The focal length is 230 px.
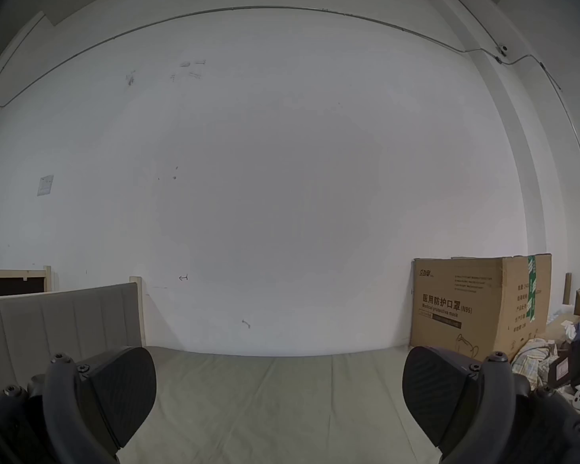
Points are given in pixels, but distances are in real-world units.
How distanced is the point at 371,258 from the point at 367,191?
1.210 feet

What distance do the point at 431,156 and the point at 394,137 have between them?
0.285m

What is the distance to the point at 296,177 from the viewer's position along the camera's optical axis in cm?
117.1

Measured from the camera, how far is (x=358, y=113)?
1247 mm

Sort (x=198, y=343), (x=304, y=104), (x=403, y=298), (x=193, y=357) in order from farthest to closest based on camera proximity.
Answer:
(x=304, y=104)
(x=403, y=298)
(x=198, y=343)
(x=193, y=357)

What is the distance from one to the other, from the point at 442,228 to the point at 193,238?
4.760 feet

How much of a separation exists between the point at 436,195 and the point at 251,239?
3.774 feet

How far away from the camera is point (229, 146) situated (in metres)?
1.169

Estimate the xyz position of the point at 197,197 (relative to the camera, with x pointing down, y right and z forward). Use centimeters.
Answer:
(-18.4, -48.8, 112.4)

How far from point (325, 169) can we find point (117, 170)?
1275mm

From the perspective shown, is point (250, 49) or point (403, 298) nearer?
point (403, 298)

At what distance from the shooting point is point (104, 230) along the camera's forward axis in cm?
105.8

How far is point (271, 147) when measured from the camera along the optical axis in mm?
1184

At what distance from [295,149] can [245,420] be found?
123.7cm

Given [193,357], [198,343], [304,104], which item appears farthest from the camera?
[304,104]

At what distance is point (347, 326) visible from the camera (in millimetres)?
1096

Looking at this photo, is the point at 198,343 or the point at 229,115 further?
the point at 229,115

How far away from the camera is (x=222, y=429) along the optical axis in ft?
1.477

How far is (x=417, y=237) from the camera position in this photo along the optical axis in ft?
3.866

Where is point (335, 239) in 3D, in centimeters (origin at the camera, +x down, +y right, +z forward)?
(4.0, 23.6, 114.7)

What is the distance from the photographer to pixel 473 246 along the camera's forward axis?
1.194m

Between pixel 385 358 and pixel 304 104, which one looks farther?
pixel 304 104

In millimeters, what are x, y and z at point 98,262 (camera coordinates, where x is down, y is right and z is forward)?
(177, -1162, 1031)
